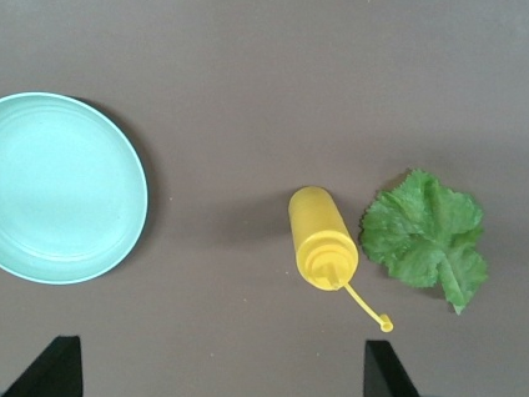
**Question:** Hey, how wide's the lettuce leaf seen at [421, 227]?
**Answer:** Roughly 0.143 meters

